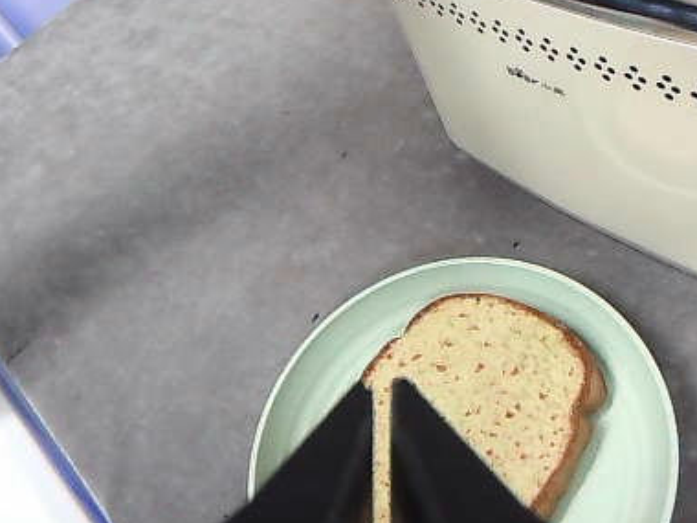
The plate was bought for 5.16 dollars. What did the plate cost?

5.16 dollars

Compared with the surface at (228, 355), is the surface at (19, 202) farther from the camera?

Yes.

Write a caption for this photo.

A slice of bread rests on a pale green plate beside a cream-colored appliance.

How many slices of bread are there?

One slice

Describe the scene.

A slice of bread with a brown crust lies on a round, pale green plate on a grey surface. A cream-colored appliance with a pattern of small dark holes stands at the upper right. Dark gripper fingers reach in from the bottom edge, over the plate.

